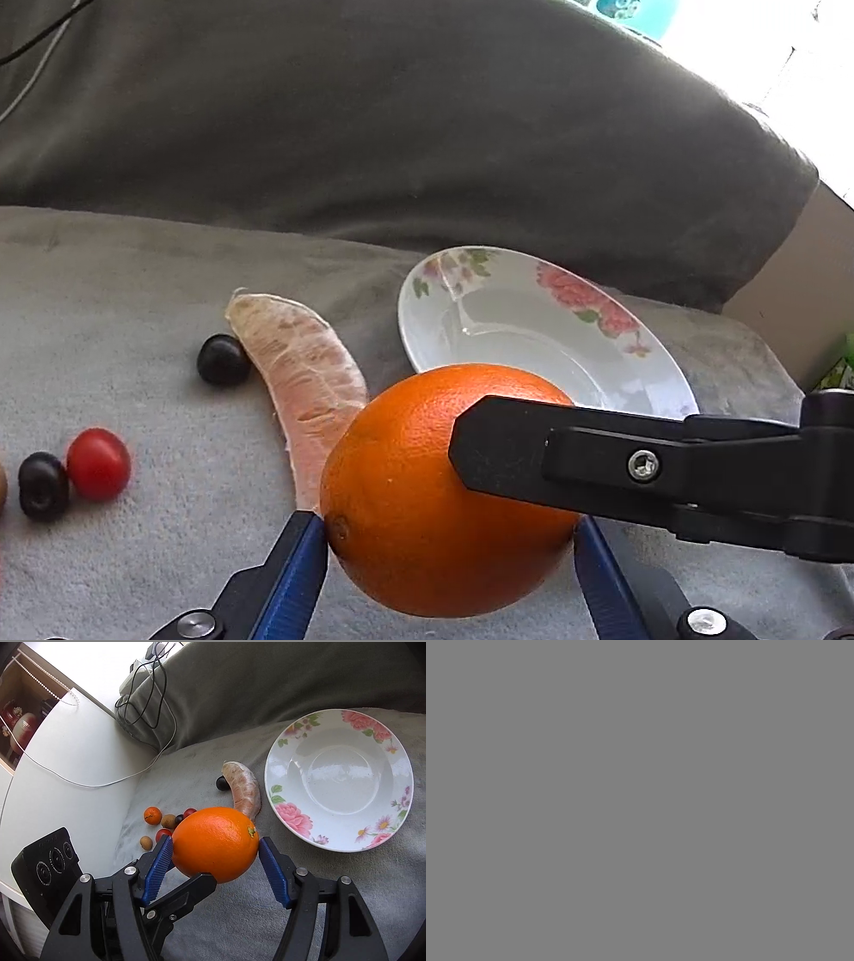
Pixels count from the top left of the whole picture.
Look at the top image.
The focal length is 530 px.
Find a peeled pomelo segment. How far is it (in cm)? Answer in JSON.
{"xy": [308, 379], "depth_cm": 20.8}
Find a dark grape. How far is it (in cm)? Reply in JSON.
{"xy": [45, 487], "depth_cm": 13.6}
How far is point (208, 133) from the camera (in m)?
0.269
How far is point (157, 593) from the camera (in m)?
0.144
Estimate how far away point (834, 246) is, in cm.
50.5
